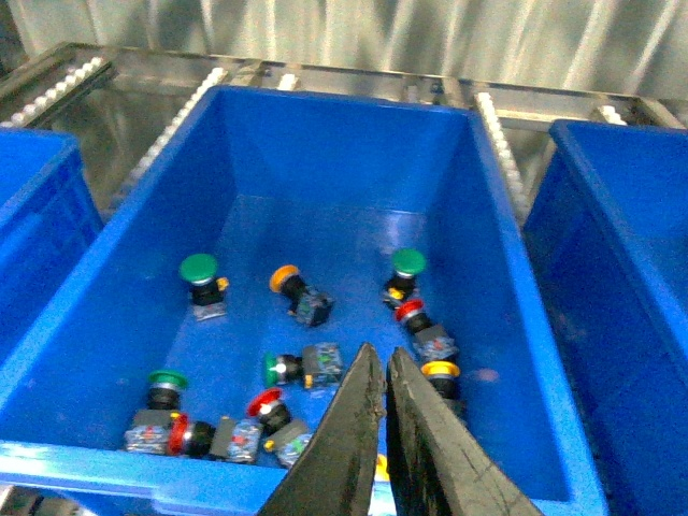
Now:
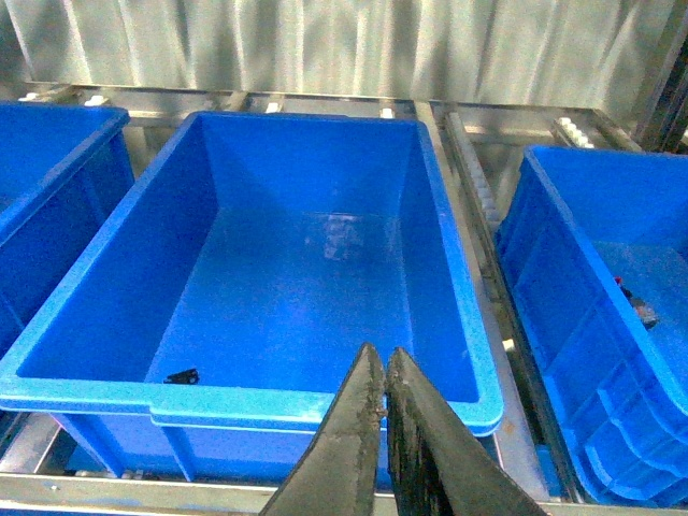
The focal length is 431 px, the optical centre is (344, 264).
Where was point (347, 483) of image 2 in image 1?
on the gripper
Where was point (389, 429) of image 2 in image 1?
on the gripper
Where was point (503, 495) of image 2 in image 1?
on the gripper
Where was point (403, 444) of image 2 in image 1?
on the gripper
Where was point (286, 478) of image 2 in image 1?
on the gripper
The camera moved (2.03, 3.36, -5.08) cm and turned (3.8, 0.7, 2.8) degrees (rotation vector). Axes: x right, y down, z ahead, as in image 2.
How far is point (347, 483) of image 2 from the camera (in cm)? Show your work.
Match in image 1: it moves with the camera, so can't triangulate
Depth ≈ 6.1 cm
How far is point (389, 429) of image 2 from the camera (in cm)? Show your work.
Match in image 1: it moves with the camera, so can't triangulate
Depth ≈ 8.9 cm
